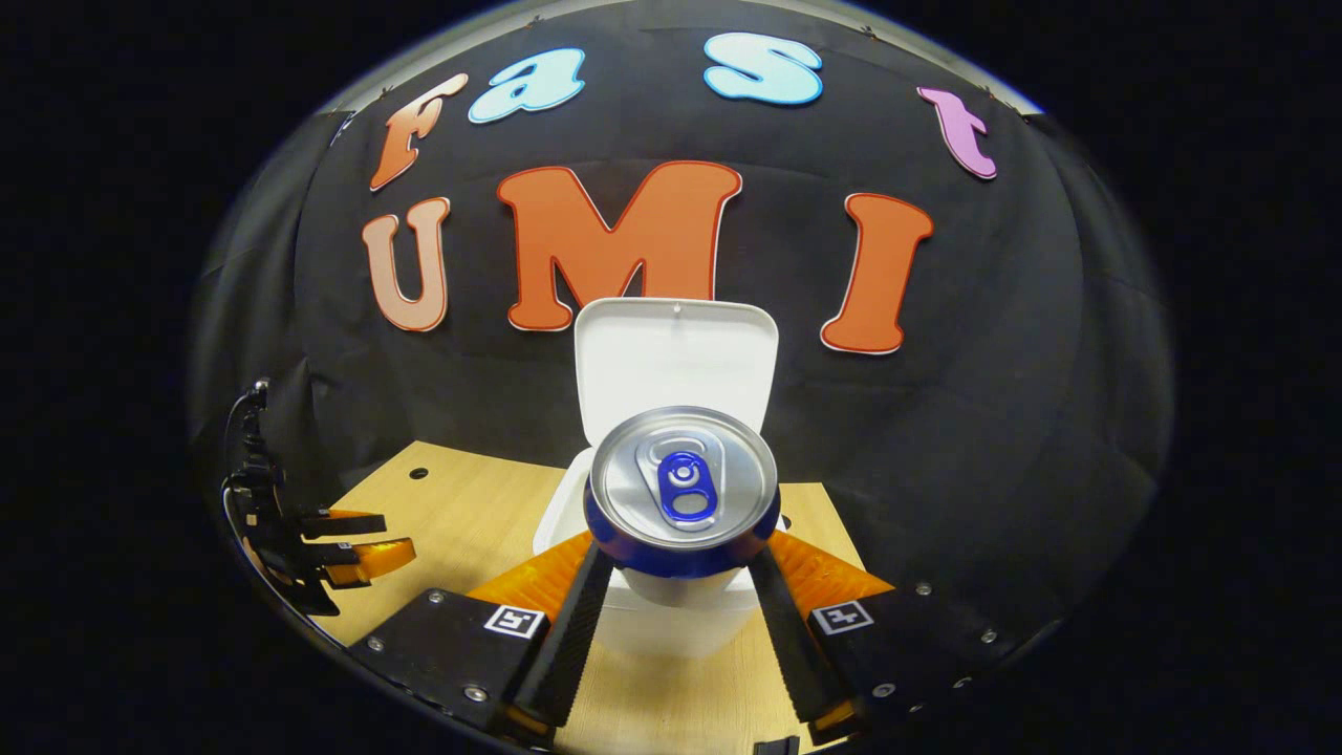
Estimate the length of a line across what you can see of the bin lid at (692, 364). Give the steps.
Actual span ≈ 18.5 cm
Edges: (577, 374), (774, 358)
Span in the image = √((774 - 577)² + (374 - 358)²) = 198 px
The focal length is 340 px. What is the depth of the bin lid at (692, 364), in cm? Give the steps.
Depth = focal length × actual span / span in the image = 340 × 18.5 / 198 = 31.8 cm
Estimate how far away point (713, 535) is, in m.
0.083
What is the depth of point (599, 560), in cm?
11.1
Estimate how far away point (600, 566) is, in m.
0.111
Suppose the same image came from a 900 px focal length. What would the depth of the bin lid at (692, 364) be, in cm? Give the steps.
Depth = focal length × actual span / span in the image = 900 × 18.5 / 198 = 84.1 cm
